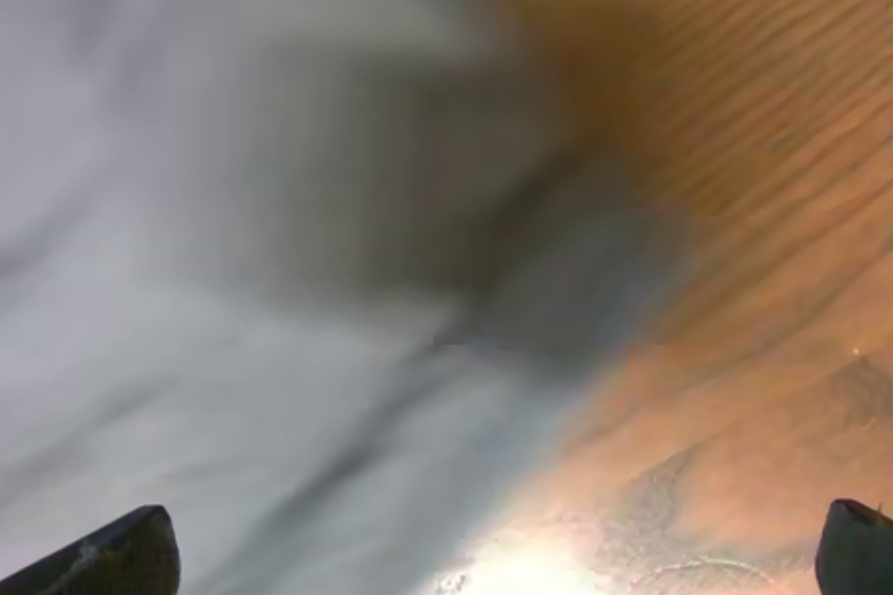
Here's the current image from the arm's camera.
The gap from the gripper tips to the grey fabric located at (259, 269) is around 0.144 meters.
